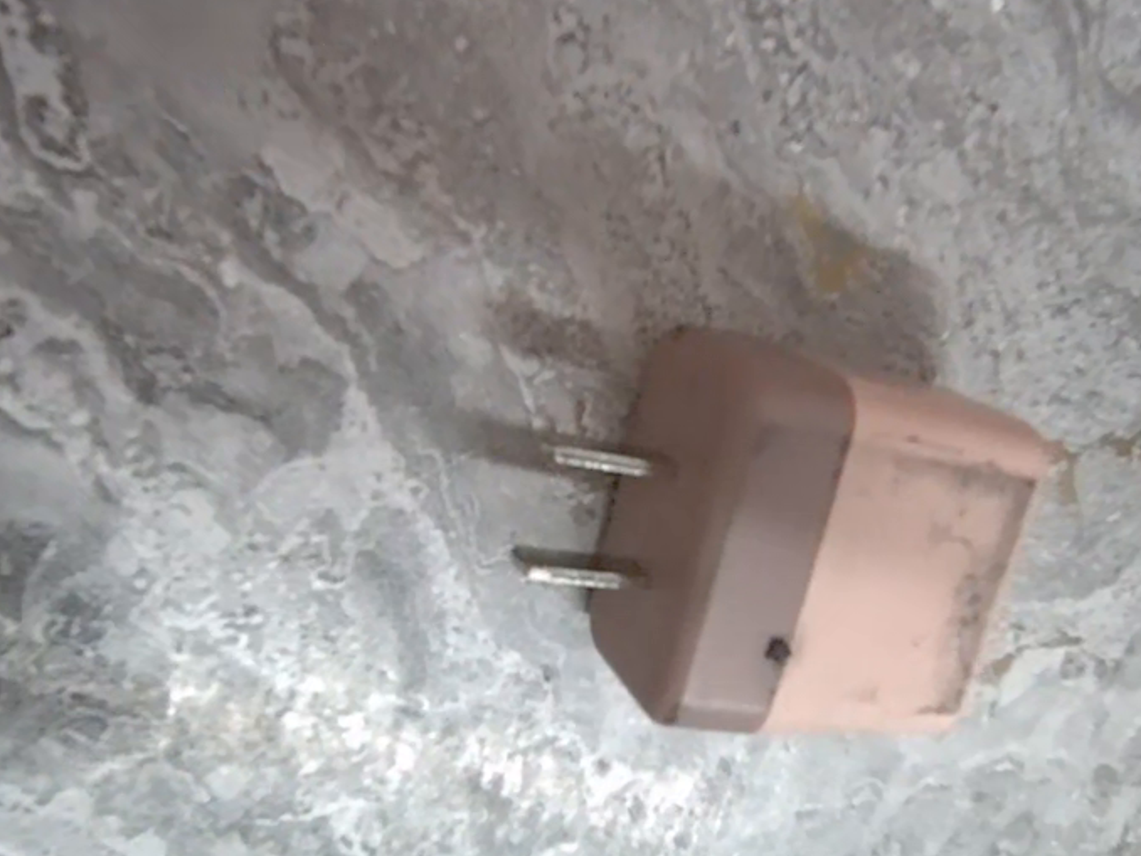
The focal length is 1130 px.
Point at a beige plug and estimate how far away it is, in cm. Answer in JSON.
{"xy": [791, 574], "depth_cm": 12.6}
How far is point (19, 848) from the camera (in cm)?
13.0
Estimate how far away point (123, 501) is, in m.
0.121
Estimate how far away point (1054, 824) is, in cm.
20.1
